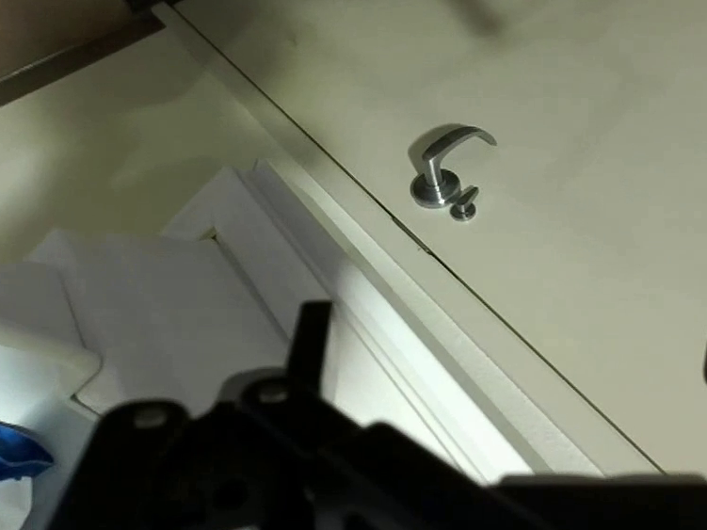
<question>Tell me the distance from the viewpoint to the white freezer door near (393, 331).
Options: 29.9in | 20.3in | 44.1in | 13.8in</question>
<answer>13.8in</answer>
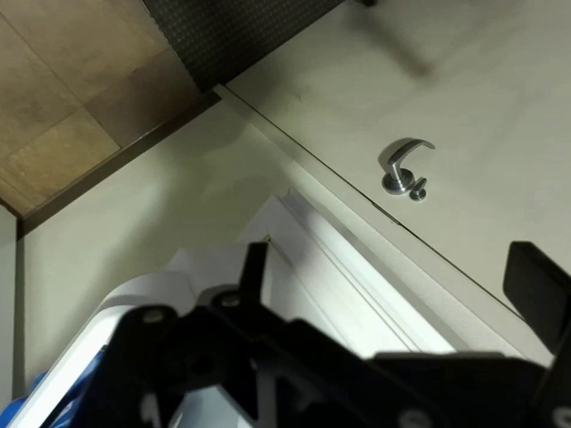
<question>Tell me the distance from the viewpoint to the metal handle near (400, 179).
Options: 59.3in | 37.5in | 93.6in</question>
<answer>37.5in</answer>
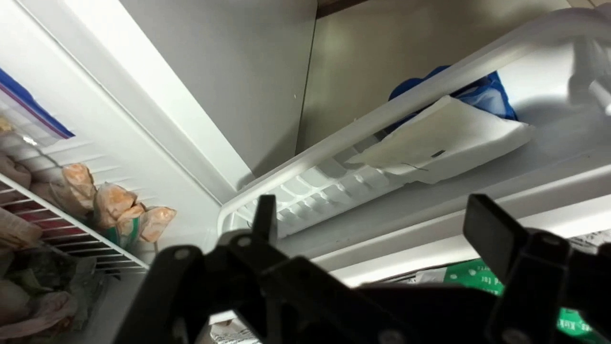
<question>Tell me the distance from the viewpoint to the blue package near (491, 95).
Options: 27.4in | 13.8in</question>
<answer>13.8in</answer>
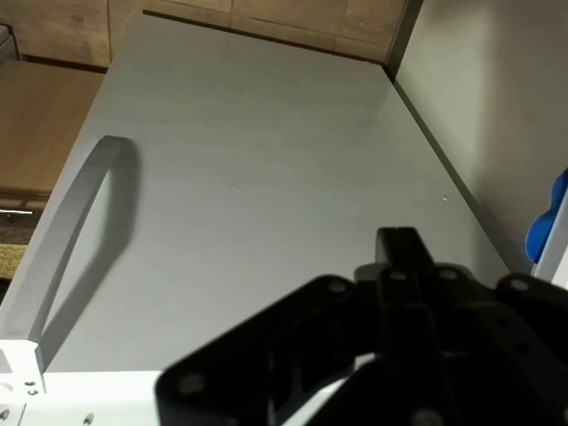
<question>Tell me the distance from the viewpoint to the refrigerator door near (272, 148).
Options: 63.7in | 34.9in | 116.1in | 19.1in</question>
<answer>34.9in</answer>
